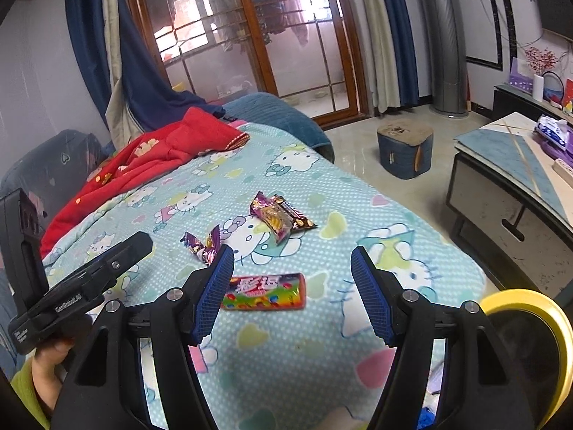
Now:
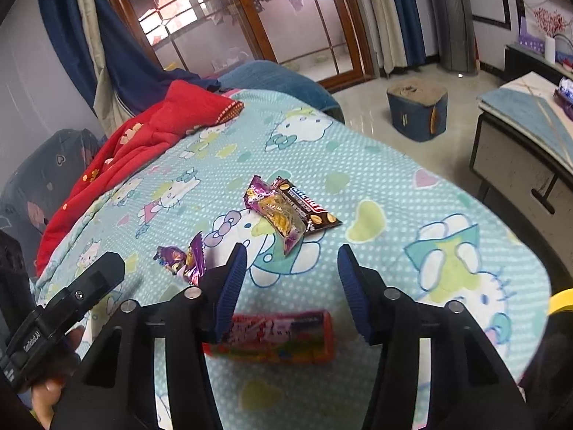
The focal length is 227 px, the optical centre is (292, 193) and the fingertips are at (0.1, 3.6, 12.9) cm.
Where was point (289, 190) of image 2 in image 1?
[283, 203]
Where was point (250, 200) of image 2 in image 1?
[255, 207]
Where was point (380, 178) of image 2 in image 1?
[347, 199]
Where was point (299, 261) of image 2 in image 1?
[286, 249]
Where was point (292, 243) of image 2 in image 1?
[282, 234]
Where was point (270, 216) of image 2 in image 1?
[268, 219]
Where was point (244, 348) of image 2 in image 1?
[247, 295]
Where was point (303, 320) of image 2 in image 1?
[287, 276]
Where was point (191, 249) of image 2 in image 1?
[210, 236]
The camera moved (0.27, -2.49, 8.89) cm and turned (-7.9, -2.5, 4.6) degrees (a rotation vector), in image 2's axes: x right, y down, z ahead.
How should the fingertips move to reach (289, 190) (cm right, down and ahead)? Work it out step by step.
In image 1: (283, 203)
Lens distortion: small
Without the rotation = (283, 203) rotated by (7.9, 2.5, -4.6) degrees = (292, 172)
Shift in y = 172 - 190 = -18 px
Pixels from centre = 172 - 193 = -21 px
Depth = (focal length · move down - pixels from centre · move ahead) / shift = (227 · (-2.49) - (-21) · 8.89) / (-18) = (-565.23 - (-186.69)) / (-18) = -378.54 / (-18) = 21.0 cm
Right of the camera = (x - centre x) · depth / focal length = (289 - 292) · 21.0 / 227 = -0.3 cm
Down from the camera = (y - centre y) · depth / focal length = (190 - 193) · 21.0 / 227 = -0.3 cm
From the fingertips = (right, down, depth) - fingertips = (-0.3, -0.3, 21.0) - (0.1, 3.6, 12.9) = (-0.4, -3.9, 8.1) cm
If I closed now, would that point be between the fingertips? no
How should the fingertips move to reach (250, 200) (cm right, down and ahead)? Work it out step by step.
In image 1: (255, 207)
Lens distortion: small
Without the rotation = (255, 207) rotated by (7.9, 2.5, -4.6) degrees = (265, 178)
Shift in y = 178 - 200 = -22 px
Pixels from centre = 178 - 193 = -15 px
Depth = (focal length · move down - pixels from centre · move ahead) / shift = (227 · (-2.49) - (-15) · 8.89) / (-22) = (-565.23 - (-133.35)) / (-22) = -431.88 / (-22) = 19.6 cm
Right of the camera = (x - centre x) · depth / focal length = (250 - 292) · 19.6 / 227 = -3.6 cm
Down from the camera = (y - centre y) · depth / focal length = (200 - 193) · 19.6 / 227 = 0.6 cm
From the fingertips = (right, down, depth) - fingertips = (-3.6, 0.6, 19.6) - (0.1, 3.6, 12.9) = (-3.7, -3.0, 6.7) cm
If I closed now, would that point be between the fingertips? no
